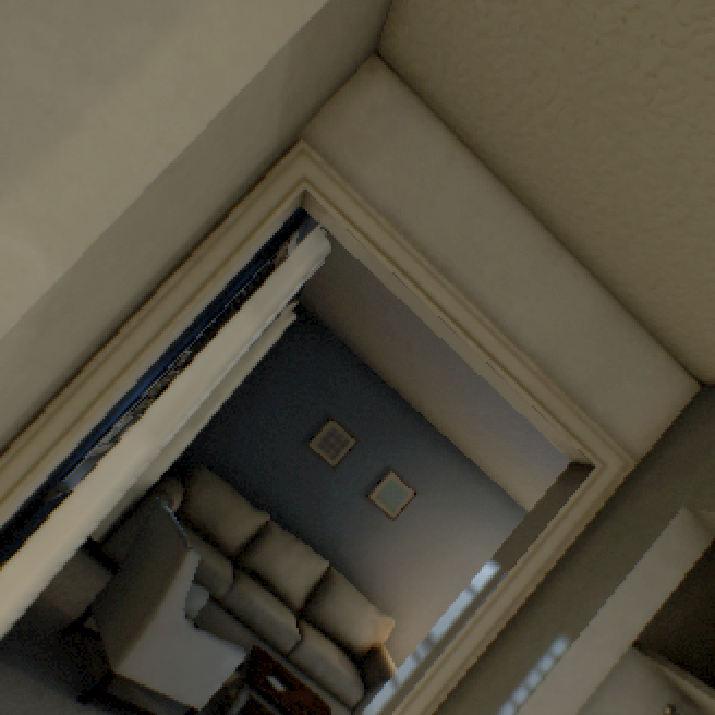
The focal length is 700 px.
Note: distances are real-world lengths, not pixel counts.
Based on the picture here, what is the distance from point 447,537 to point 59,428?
513cm

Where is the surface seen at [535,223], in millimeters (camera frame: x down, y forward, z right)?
(-363, 1962, 500)

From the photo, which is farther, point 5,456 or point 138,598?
point 138,598

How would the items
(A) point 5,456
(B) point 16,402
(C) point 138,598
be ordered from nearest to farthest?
(B) point 16,402 → (A) point 5,456 → (C) point 138,598

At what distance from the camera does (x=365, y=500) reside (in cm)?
629

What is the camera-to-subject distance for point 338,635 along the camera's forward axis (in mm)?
5627

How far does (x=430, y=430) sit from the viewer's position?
641 centimetres

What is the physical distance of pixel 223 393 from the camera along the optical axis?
520cm

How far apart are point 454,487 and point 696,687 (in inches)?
195

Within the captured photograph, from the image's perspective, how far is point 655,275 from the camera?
175cm

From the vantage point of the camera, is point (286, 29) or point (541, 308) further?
point (541, 308)

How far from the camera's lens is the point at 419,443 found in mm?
6388

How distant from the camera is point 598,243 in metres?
1.83

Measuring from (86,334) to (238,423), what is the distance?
15.2 ft

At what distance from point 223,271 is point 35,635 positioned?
2647 mm

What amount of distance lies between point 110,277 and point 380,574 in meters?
5.34

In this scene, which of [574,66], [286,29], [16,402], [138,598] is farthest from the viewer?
[138,598]

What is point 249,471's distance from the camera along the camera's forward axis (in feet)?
20.2

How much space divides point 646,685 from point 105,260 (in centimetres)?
170

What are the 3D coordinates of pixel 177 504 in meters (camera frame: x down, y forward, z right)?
(1.13, 5.25, -1.34)

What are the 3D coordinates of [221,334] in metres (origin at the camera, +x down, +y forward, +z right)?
(-0.07, 2.78, -0.52)

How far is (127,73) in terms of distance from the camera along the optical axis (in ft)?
4.10

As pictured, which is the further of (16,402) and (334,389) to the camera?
(334,389)
